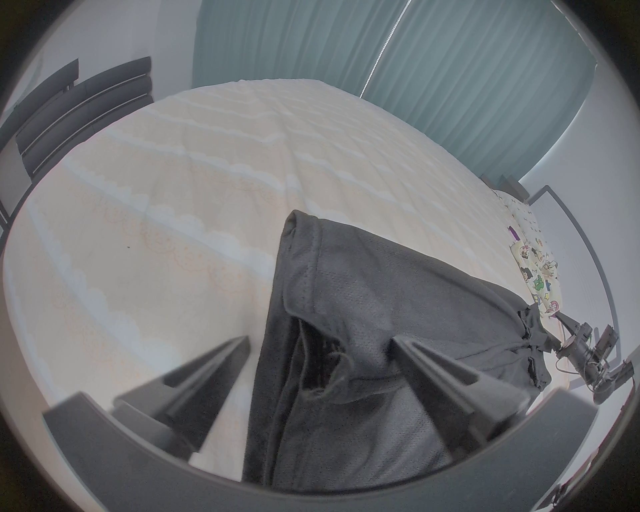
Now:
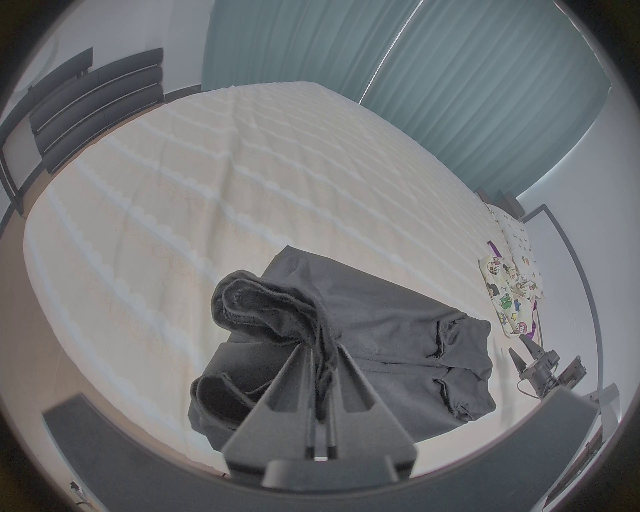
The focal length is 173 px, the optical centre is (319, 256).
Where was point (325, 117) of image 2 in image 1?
[348, 110]
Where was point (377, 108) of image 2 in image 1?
[378, 102]
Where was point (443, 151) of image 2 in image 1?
[446, 140]
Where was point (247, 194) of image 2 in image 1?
[326, 185]
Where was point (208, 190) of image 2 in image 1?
[274, 179]
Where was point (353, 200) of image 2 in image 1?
[419, 193]
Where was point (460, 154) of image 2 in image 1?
[462, 142]
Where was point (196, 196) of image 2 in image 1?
[260, 187]
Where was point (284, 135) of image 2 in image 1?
[325, 124]
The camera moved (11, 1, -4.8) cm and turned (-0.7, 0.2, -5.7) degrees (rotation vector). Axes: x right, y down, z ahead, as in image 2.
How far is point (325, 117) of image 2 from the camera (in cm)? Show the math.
Same point in image 1: (348, 110)
Lens distortion: too large to triangulate
Estimated depth ≈ 46.7 cm
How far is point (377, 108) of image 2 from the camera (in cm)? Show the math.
Same point in image 1: (378, 102)
Lens distortion: too large to triangulate
Estimated depth ≈ 105.6 cm
